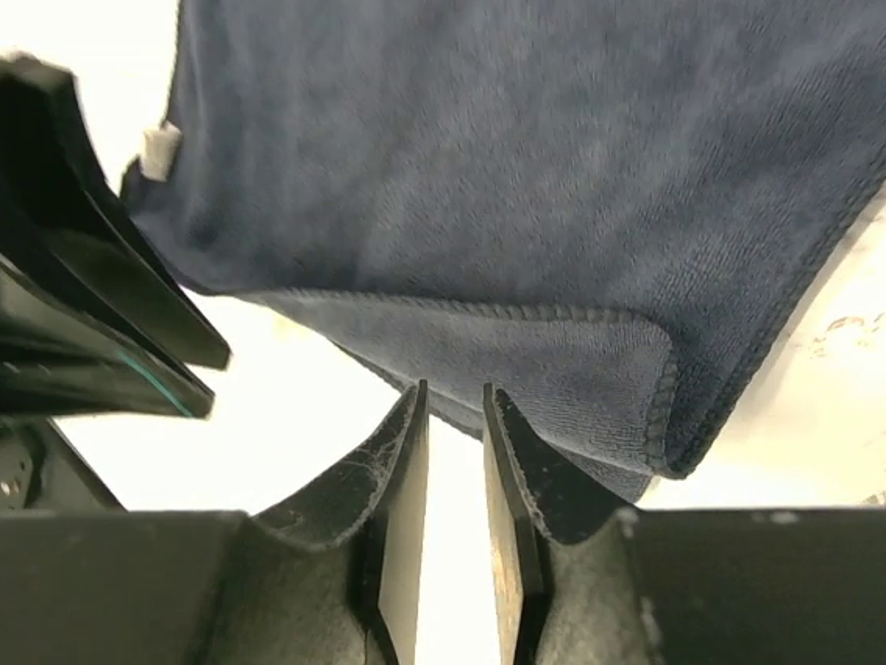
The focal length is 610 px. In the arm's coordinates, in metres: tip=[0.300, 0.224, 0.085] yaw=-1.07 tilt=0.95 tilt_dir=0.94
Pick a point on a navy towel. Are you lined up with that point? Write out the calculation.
Navy towel: at (560, 170)
Spot straight below the gripper: (542, 375)
Offset right in the image ≈ 0.001 m
Offset up in the image ≈ 0.068 m
Image right, in the arm's axes = (cos(yaw), sin(yaw)) = (cos(-1.07), sin(-1.07)) = (0.480, -0.877)
Image up, in the arm's axes = (-sin(yaw), cos(yaw)) = (0.877, 0.480)
Move = offset right * image right + offset up * image up = 0.001 * (0.480, -0.877) + 0.068 * (0.877, 0.480) = (0.060, 0.032) m
Goal = tip + move = (0.300, 0.224) + (0.060, 0.032) = (0.360, 0.256) m
Length of the move = sqrt(0.060^2 + 0.032^2) = 0.068 m
Lined up (within 0.02 m)? 0.068 >= 0.02, so no
